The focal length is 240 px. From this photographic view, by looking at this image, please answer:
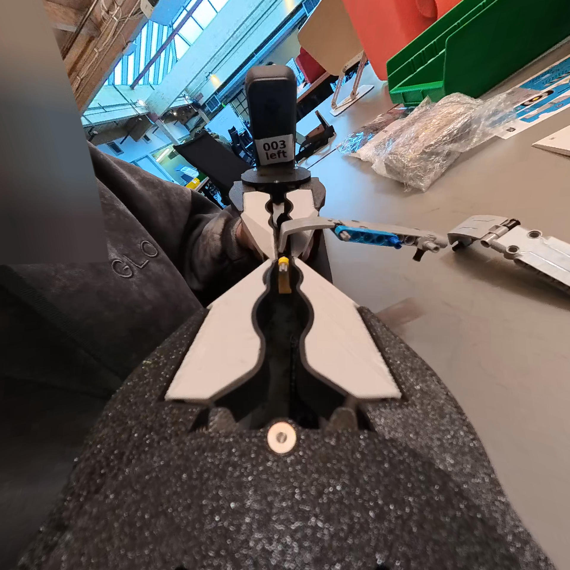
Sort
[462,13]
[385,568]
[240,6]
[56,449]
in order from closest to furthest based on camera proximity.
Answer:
[385,568] < [56,449] < [462,13] < [240,6]

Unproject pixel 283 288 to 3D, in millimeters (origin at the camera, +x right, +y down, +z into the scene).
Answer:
(-1, 2, 150)

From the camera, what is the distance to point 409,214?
0.295 meters

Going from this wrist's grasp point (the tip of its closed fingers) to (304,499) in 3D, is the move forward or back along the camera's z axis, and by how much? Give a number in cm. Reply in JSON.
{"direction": "back", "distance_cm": 10.9}

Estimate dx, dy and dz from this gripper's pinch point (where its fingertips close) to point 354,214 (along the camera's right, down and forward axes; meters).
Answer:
(0.110, -0.095, 0.220)

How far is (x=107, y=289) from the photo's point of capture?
22.3 cm

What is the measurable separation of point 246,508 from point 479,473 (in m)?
0.047

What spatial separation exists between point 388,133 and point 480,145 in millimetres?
172

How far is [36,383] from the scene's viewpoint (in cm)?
16.4

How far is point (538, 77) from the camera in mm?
326

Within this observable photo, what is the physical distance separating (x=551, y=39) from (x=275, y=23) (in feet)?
21.119

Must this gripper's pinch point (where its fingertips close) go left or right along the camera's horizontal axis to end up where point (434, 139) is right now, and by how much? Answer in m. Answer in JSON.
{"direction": "right", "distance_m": 0.184}

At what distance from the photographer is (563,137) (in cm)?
22.9

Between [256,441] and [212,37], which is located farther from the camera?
[212,37]

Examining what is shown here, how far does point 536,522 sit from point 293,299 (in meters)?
0.220

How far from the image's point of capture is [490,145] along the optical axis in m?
0.291

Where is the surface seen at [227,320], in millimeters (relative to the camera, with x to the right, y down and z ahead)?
(-21, 13, 88)

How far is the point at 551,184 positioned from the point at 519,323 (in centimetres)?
14.8

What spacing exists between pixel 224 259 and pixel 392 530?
13.46 inches

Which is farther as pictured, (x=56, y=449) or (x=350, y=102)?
(x=350, y=102)

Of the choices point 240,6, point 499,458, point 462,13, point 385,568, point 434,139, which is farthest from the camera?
point 240,6

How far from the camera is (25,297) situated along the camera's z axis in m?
0.172

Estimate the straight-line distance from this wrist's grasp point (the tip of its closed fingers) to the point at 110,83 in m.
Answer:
7.111

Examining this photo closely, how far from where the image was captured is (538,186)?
215mm

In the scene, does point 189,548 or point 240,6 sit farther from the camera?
point 240,6

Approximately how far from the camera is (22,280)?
17.1cm

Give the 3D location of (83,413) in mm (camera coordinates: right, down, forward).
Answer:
(-149, 95, 176)
